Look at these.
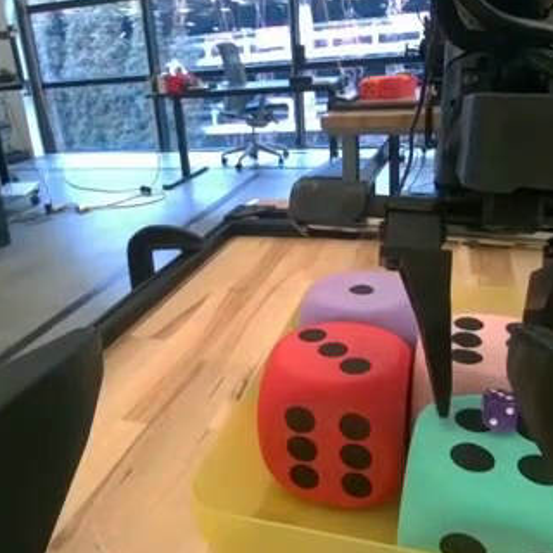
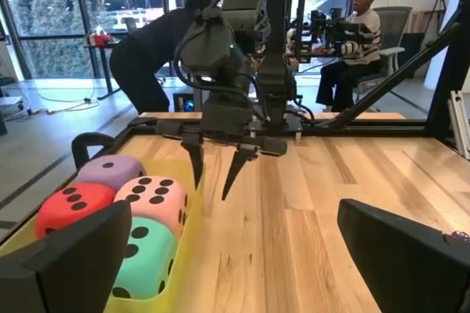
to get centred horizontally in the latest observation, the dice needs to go right.
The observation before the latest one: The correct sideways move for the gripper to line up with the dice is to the right.
